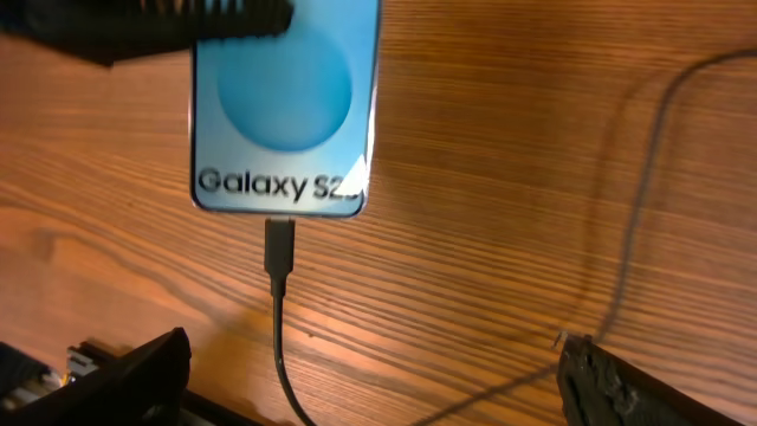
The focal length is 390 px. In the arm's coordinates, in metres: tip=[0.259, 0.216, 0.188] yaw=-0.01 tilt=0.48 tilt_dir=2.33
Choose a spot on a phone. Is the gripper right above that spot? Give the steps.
Phone: at (284, 107)
Spot straight below the gripper: (469, 237)
Gap right in the image ≈ -0.053 m
Gap up in the image ≈ 0.070 m
Image right, in the arm's axes = (cos(yaw), sin(yaw)) = (cos(-0.01), sin(-0.01)) = (1.000, -0.010)
Image up, in the arm's axes = (-sin(yaw), cos(yaw)) = (0.010, 1.000)
Move = gap right * image right + gap up * image up = -0.053 * (1.000, -0.010) + 0.070 * (0.010, 1.000) = (-0.052, 0.071) m
Target = tip + move = (0.259, 0.216) + (-0.052, 0.071) = (0.207, 0.287) m
Length of the move = sqrt((-0.052)^2 + 0.071^2) = 0.088 m
Lined up (within 0.02 m)? 0.088 >= 0.02, so no
